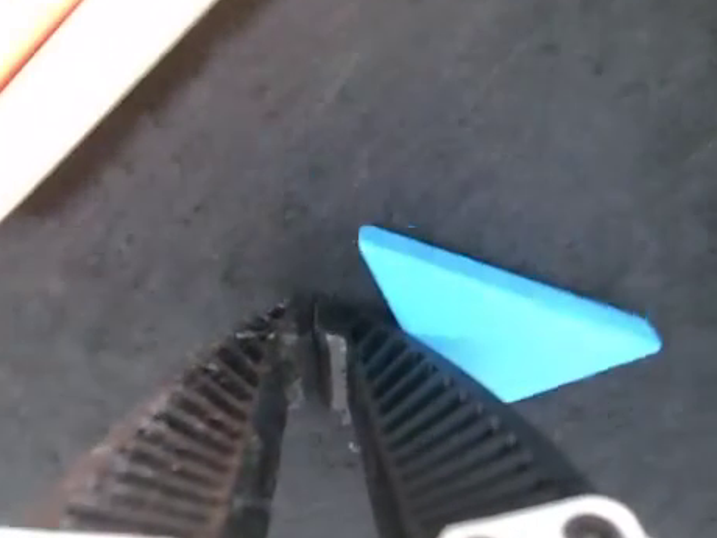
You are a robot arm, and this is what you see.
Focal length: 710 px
Prompt: Please report the distance between the lens and the blue triangle at [501, 312]. Measure in metres.
Response: Approximately 0.110 m.

Prompt: Please report the distance between the lens and the spot at pixel [317, 14]. Measure in metres.
Response: Approximately 0.091 m.

Prompt: Please report the distance between the lens and the spot at pixel [667, 119]. Measure in metres.
Response: Approximately 0.097 m.

